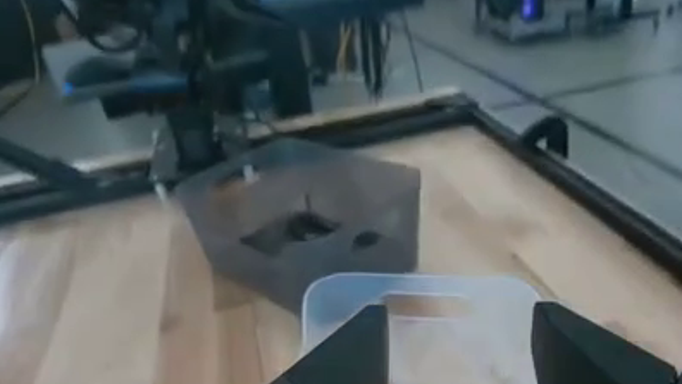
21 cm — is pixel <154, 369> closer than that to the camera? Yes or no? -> No.
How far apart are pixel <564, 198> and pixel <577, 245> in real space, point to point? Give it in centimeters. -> About 8.7 cm.
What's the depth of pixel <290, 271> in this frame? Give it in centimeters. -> About 43.8 cm.
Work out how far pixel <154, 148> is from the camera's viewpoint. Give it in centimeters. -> About 81.5 cm.
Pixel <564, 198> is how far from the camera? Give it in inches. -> About 21.6 in.
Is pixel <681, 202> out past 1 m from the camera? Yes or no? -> Yes.
